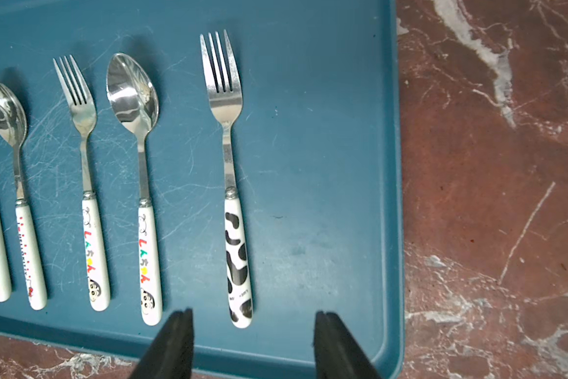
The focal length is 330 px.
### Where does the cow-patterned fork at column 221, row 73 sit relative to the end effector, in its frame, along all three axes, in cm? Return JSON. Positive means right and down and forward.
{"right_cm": -2.2, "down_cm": -2.8, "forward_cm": 15.1}

